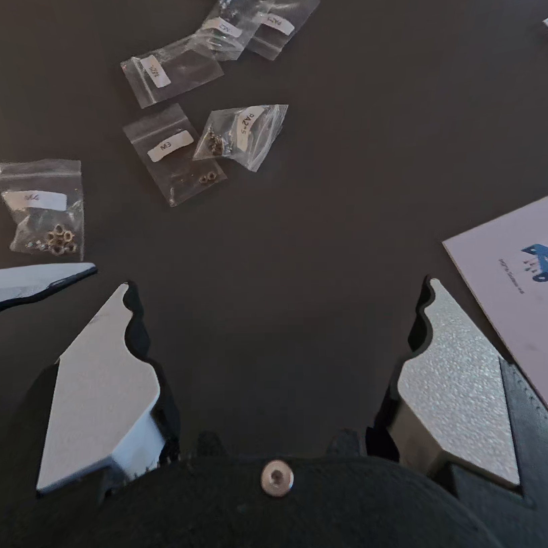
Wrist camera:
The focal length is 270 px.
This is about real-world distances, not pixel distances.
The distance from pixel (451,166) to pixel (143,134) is 197mm.
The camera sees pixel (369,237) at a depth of 160mm.
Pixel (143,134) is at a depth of 186mm.
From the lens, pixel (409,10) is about 200mm away.
